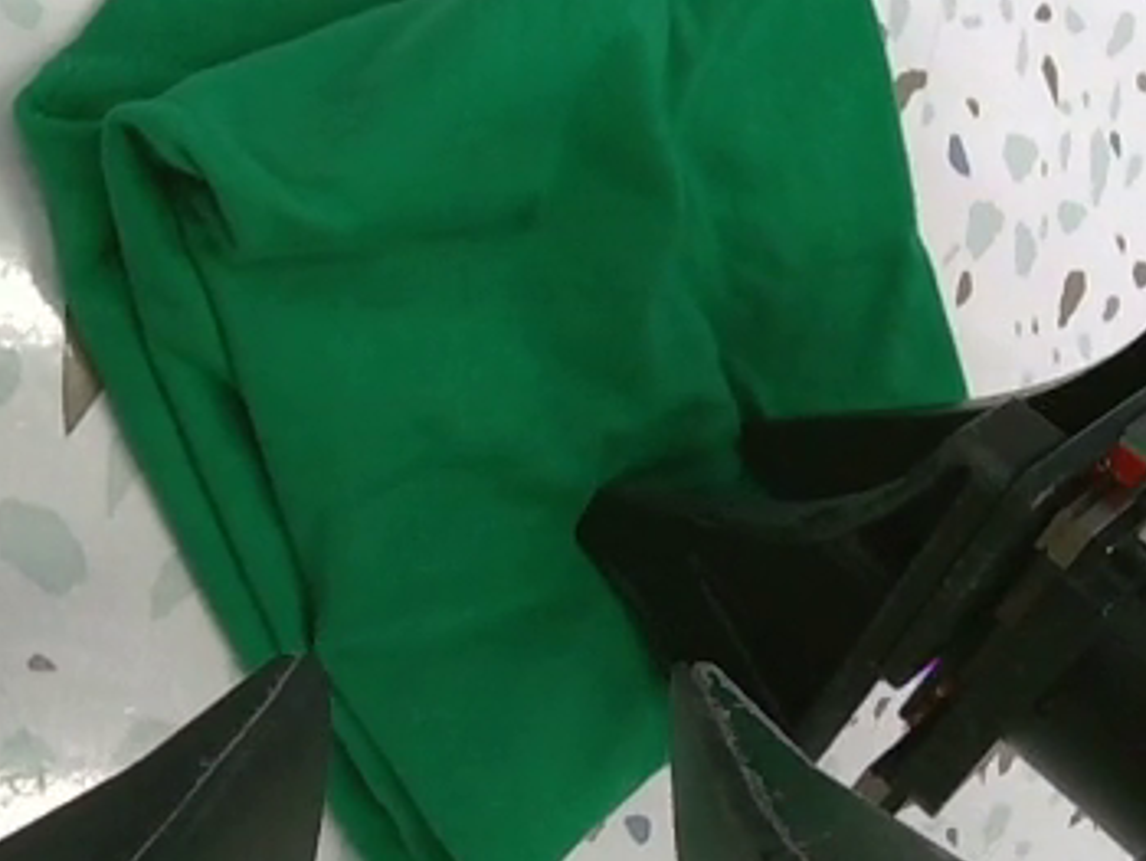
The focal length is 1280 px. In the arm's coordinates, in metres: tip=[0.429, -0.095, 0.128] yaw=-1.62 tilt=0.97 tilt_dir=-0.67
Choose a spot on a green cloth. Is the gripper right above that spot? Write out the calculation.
Green cloth: at (437, 250)
Where the gripper would land: (104, 550)
Offset right in the image ≈ 0.060 m
Offset up in the image ≈ 0.057 m
Image right, in the arm's axes = (cos(yaw), sin(yaw)) = (cos(-1.62), sin(-1.62)) = (-0.049, -0.999)
Image up, in the arm's axes = (-sin(yaw), cos(yaw)) = (0.999, -0.049)
Move = offset right × image right + offset up × image up = 0.060 × (-0.049, -0.999) + 0.057 × (0.999, -0.049) = (0.054, -0.063) m
Target = tip + move = (0.429, -0.095) + (0.054, -0.063) = (0.483, -0.158) m
Length of the move = √(0.054² + (-0.063)²) = 0.083 m
Lined up (within 0.02 m)? 0.083 ≥ 0.02, so no
